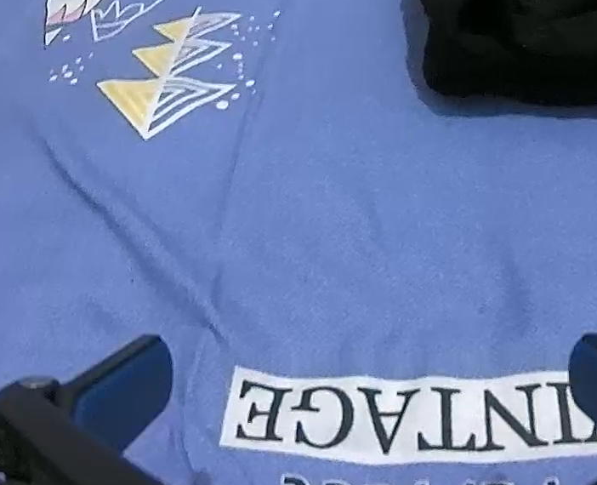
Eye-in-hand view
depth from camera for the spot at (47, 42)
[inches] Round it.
18 in, roughly.
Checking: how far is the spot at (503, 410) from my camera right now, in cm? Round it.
I'd say 22 cm.
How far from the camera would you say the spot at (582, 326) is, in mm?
235 mm, roughly.
